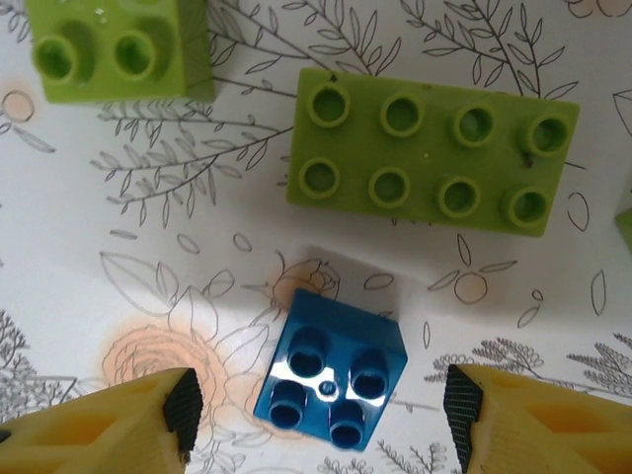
Question: How far is the blue brick near (331, 370) from where the picture was taken?
A) 0.14 m
B) 0.09 m
Answer: B

Question: Going by depth from the camera, is the spot at pixel (342, 458) the nearer one relative to the spot at pixel (135, 125)?
A) No
B) Yes
Answer: A

Question: Check if the spot at pixel (587, 23) is closer to camera than the spot at pixel (513, 422).
A) No
B) Yes
Answer: A

Question: Any idea how far the blue brick near (331, 370) is from the spot at pixel (513, 422)? No need to be exact.
Answer: 0.04 m

Question: i need the depth for the spot at pixel (293, 362)
A) 0.73 m
B) 0.18 m
C) 0.09 m
D) 0.37 m
Answer: C

Question: From this vantage point, how far off is the spot at pixel (133, 228)?
A) 0.05 m
B) 0.02 m
C) 0.23 m
D) 0.11 m
Answer: D

Question: Can you tell how far the spot at pixel (296, 339) is from the camera?
A) 0.05 m
B) 0.17 m
C) 0.09 m
D) 0.30 m
Answer: C

